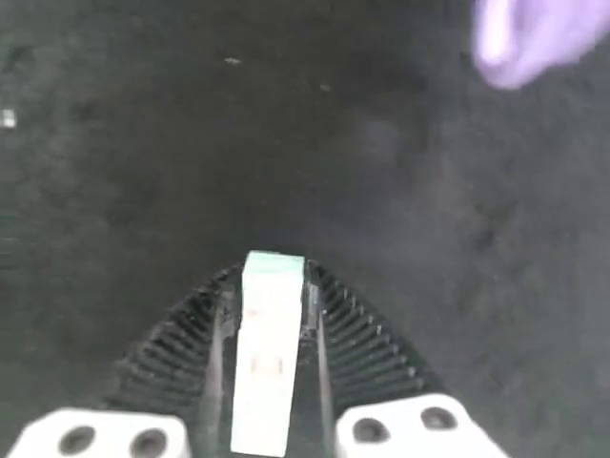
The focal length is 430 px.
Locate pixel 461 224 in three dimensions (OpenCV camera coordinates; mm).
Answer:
(54, 0, 145)

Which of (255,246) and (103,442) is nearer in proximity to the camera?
(103,442)

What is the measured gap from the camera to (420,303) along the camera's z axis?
0.152 metres

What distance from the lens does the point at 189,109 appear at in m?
0.130

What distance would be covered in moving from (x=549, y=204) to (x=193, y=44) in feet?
0.410

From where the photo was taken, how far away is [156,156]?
0.133 metres

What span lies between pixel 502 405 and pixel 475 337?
34mm

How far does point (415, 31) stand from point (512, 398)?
137mm

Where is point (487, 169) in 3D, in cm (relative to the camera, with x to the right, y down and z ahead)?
(6.1, -1.8, 14.1)

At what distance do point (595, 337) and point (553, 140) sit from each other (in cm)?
7.7

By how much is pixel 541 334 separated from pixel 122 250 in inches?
5.91

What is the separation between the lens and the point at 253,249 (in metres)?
0.142

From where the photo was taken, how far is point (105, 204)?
0.447 ft

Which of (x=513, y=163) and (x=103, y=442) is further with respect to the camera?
(x=513, y=163)

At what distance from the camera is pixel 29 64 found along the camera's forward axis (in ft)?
0.405

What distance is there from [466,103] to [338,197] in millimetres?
49

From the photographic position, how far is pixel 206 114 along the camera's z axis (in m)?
0.130

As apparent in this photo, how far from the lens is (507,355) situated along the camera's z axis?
0.160 m

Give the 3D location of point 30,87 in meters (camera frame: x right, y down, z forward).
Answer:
(-0.078, -0.040, 0.125)

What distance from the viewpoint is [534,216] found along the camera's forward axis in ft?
0.481

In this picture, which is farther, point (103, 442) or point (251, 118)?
point (251, 118)
